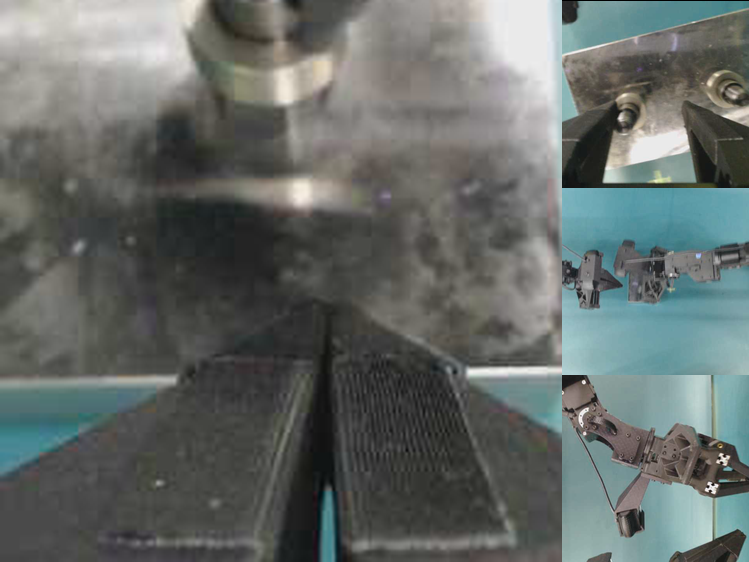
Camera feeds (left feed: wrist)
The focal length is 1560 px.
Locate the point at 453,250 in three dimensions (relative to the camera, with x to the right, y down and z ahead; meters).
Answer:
(0.026, -0.005, 0.234)

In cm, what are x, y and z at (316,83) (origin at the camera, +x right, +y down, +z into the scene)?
(0.5, -2.9, 23.3)

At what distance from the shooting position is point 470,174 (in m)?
0.238

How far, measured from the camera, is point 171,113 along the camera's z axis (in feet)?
0.802

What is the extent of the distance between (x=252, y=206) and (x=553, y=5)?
0.072 m

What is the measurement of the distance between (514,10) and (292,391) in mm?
137

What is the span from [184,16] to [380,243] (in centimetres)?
4.5

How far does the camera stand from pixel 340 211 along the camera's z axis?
0.238 meters

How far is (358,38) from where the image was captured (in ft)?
0.812

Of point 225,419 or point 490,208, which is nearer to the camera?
point 225,419

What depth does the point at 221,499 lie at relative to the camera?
9.6 cm

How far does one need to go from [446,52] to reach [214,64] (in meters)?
0.043

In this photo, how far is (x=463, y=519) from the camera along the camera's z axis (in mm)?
91

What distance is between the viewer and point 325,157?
24.1cm

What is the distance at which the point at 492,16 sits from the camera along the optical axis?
0.247 m

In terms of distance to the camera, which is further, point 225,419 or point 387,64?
point 387,64

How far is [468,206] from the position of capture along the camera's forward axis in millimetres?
237

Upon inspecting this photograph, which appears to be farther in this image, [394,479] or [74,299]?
[74,299]

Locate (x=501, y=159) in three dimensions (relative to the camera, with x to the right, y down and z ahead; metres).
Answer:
(0.034, -0.019, 0.239)

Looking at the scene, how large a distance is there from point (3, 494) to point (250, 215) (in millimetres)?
141

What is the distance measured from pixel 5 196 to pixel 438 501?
0.516ft
